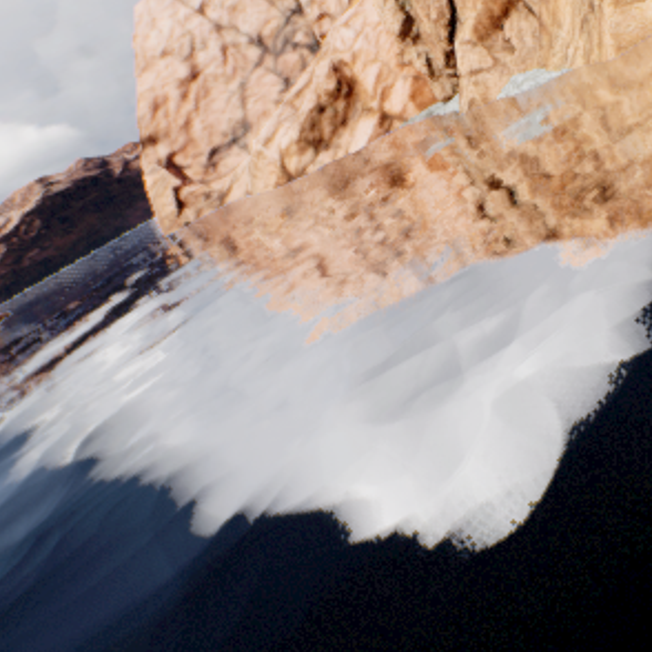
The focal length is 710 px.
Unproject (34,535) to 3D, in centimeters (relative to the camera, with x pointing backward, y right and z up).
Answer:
(-2060, -697, -509)

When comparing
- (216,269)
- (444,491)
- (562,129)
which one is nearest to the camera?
(444,491)

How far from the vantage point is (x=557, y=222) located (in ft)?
60.5

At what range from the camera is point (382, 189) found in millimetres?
37743

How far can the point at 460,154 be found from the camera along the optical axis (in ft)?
116

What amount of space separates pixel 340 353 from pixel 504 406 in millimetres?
7621

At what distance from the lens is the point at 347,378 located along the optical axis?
57.8 feet

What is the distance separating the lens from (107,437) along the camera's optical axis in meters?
24.9

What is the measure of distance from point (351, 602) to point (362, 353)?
8577 mm

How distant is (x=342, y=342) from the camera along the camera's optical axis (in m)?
20.1

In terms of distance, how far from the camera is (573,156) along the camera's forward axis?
2332cm

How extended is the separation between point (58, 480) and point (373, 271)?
11199 mm

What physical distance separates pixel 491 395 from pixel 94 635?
8034 mm

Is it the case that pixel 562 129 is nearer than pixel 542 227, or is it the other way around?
pixel 542 227

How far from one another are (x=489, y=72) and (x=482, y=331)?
36.6 metres

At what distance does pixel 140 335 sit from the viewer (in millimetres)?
37964

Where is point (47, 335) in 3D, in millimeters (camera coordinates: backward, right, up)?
(-58627, -19704, -286)

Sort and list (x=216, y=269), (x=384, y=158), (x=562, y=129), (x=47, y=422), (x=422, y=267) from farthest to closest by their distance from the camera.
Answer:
(x=384, y=158), (x=216, y=269), (x=47, y=422), (x=562, y=129), (x=422, y=267)

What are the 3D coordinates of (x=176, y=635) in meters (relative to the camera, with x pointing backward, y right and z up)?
(-12.55, -2.15, -4.76)

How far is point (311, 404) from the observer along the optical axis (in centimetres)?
1748

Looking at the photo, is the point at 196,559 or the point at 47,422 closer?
the point at 196,559

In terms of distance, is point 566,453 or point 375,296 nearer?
point 566,453

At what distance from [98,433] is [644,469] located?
20384 millimetres
